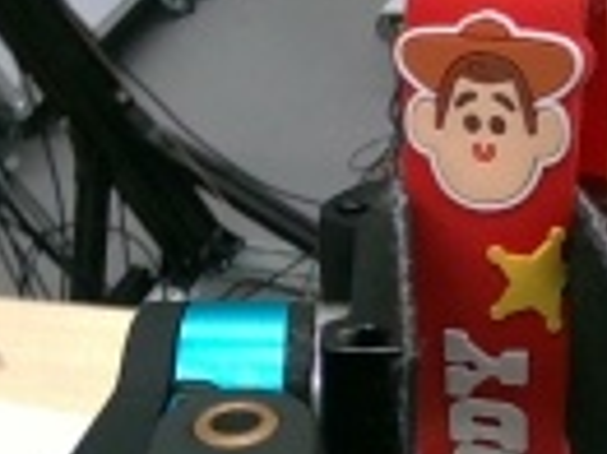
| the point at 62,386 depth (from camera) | 1.9 feet |
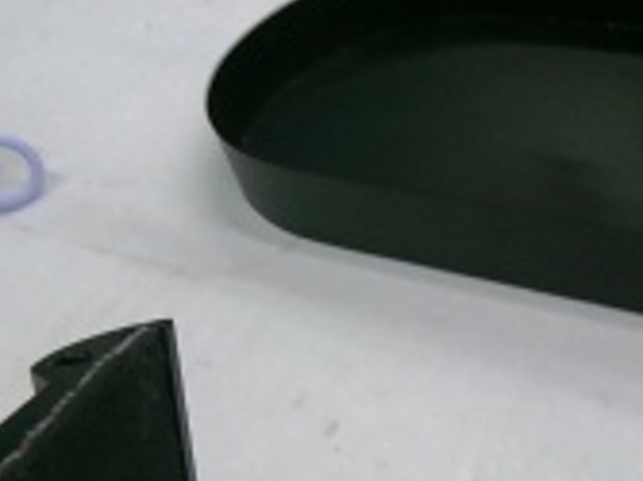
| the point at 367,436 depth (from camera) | 0.7 feet |
